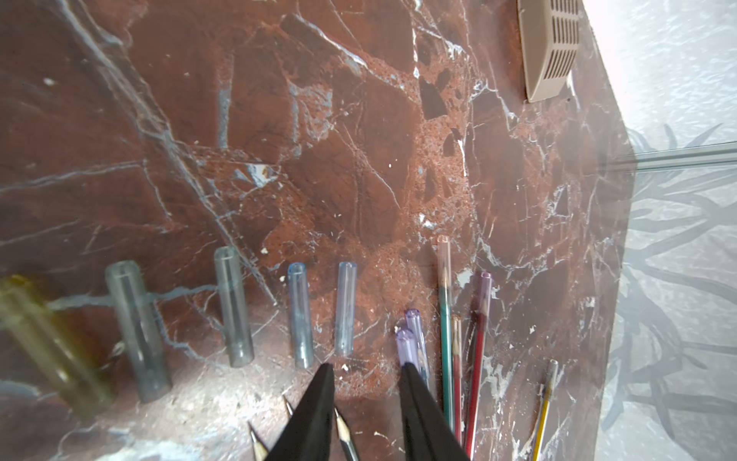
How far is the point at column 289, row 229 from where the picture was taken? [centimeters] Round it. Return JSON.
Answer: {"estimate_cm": 13}
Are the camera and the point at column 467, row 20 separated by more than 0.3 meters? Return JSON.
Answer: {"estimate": false}
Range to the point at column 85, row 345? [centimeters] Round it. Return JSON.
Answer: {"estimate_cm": 9}
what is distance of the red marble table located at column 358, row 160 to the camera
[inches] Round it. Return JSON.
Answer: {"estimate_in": 6}
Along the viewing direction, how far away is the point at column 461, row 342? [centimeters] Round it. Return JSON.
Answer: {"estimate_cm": 20}
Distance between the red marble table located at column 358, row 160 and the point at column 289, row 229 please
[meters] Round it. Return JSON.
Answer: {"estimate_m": 0.05}
